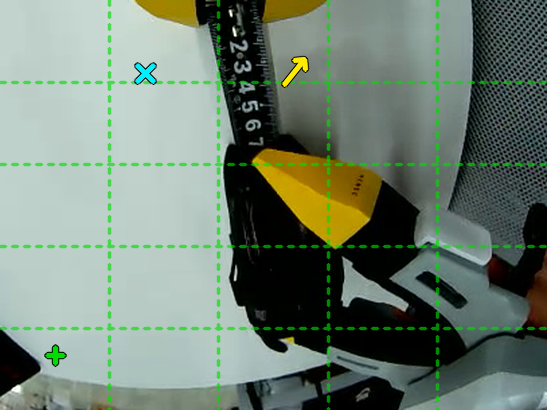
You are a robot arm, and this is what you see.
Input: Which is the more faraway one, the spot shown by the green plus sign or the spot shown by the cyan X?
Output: The spot shown by the green plus sign
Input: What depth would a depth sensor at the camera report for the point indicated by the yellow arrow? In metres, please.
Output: 0.135 meters
